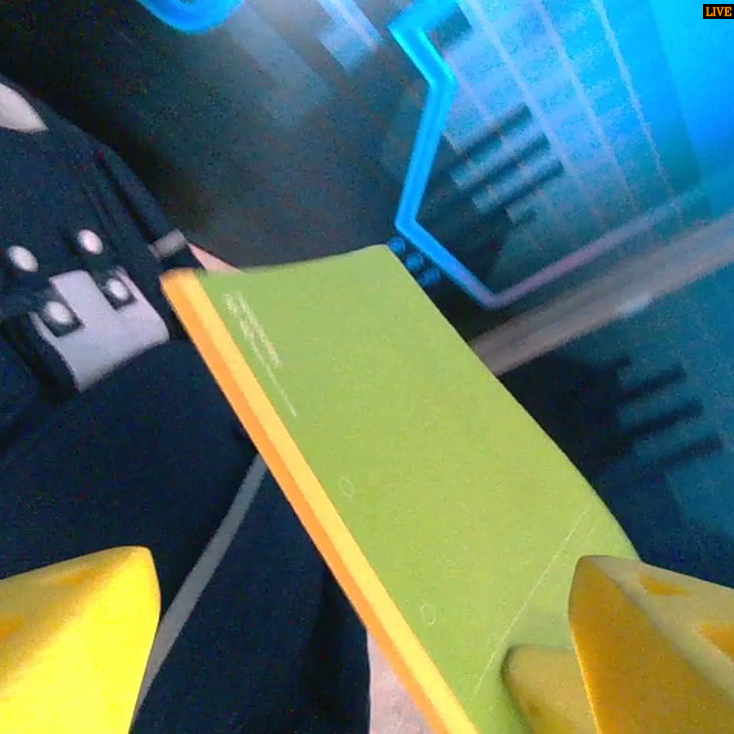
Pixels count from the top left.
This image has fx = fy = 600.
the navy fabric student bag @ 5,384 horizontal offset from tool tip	left by 16 cm
